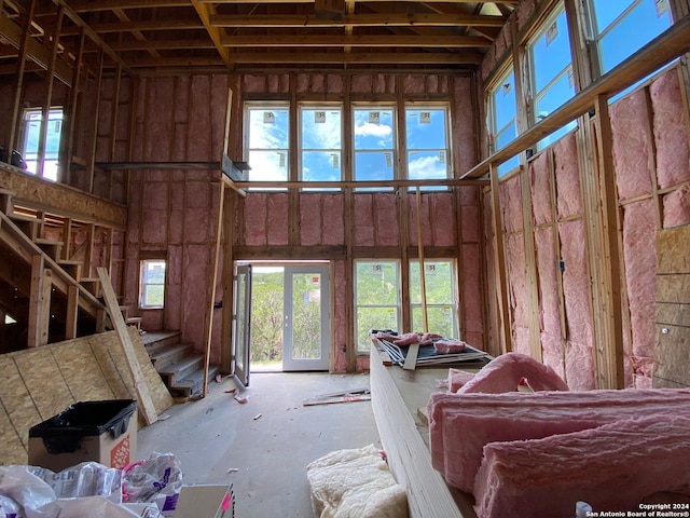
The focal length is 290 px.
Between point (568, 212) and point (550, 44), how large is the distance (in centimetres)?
244

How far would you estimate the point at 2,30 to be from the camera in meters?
4.26

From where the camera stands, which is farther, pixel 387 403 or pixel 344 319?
pixel 344 319

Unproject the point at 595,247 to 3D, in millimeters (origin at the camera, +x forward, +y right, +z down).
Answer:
(3316, 2823, -128)

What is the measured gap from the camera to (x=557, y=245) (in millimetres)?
3877

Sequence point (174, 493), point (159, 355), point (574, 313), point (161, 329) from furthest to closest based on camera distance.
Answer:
point (161, 329), point (159, 355), point (574, 313), point (174, 493)

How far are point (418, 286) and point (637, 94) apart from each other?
4062 mm

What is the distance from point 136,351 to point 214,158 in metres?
3.84

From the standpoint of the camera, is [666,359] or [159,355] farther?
[159,355]

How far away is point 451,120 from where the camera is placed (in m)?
6.21

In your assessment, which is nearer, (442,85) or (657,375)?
(657,375)

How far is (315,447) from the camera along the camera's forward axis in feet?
10.3

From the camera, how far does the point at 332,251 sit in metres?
5.94

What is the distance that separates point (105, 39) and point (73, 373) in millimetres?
6501

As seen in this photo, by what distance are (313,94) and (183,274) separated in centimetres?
453

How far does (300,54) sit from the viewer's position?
5777 mm

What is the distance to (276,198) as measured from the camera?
6.01 meters

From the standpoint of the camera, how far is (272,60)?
18.8 ft

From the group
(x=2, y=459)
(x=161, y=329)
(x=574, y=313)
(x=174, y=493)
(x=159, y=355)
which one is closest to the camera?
(x=174, y=493)

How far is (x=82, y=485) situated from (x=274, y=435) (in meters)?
2.16

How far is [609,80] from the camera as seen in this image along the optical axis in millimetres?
2023

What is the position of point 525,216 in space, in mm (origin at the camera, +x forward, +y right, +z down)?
(4500, 2760, -651)

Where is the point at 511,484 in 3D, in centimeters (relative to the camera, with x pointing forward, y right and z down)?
(69, 39, 53)
